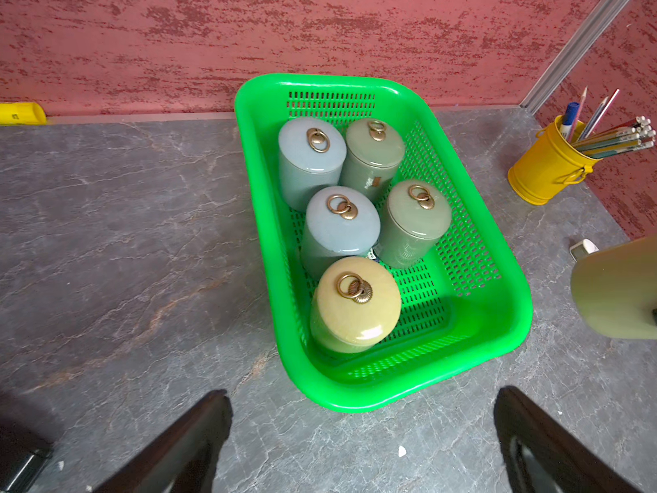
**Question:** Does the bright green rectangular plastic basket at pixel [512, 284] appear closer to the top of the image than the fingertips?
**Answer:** Yes.

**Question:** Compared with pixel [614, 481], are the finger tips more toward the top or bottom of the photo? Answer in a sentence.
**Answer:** The finger tips are closer to the top edge than pixel [614, 481].

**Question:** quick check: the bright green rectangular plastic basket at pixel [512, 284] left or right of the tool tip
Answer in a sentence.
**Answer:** With respect to the fingers, the bright green rectangular plastic basket at pixel [512, 284] is located on the right.

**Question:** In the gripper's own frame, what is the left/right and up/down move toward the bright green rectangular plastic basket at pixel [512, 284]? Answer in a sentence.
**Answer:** Aligning the claw with the bright green rectangular plastic basket at pixel [512, 284] in gripper coordinates takes 17 cm to the right and 9 cm down.

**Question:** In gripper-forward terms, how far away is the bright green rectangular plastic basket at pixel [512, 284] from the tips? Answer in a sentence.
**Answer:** Measured along the approach axis, the fingertips are short of the bright green rectangular plastic basket at pixel [512, 284] by 19 cm.

